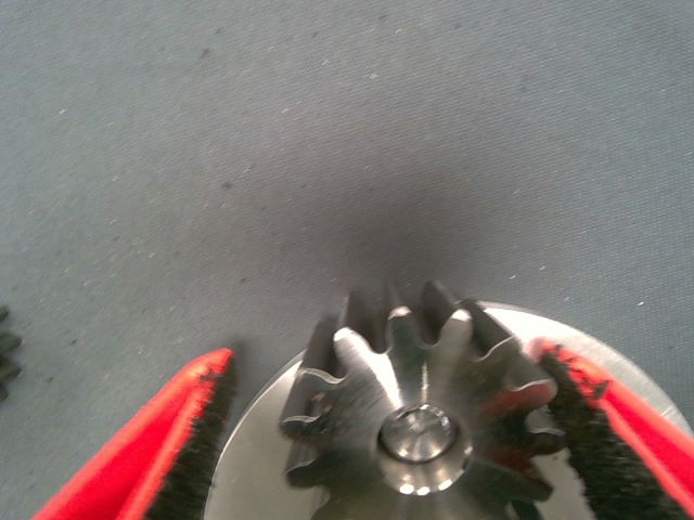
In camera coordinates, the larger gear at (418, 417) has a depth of 7.5 cm.
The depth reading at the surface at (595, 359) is 10.6 cm.
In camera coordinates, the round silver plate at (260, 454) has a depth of 10.9 cm.
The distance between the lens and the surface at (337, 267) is 10.8 cm.
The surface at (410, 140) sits 10.4 cm from the camera.
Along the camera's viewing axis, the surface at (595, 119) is 10.5 cm out.
